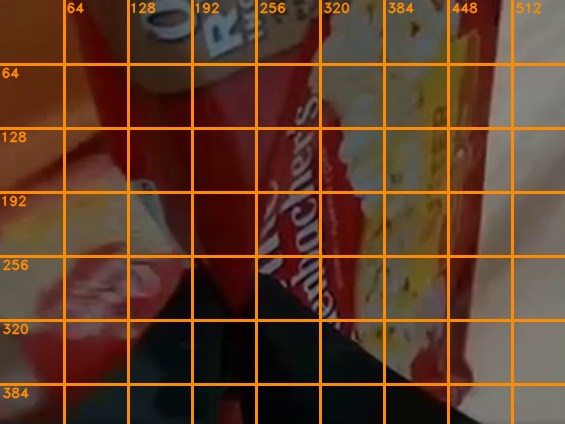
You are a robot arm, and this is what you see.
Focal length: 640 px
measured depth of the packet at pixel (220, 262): 9.6 centimeters
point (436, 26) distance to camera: 12.5 centimeters
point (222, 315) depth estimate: 9.0 centimeters
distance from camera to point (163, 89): 8.4 centimeters
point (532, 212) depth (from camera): 49.7 centimeters
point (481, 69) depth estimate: 14.3 centimeters
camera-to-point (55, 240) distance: 34.9 centimeters
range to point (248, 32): 8.7 centimeters
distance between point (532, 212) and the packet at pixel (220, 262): 44.3 centimeters
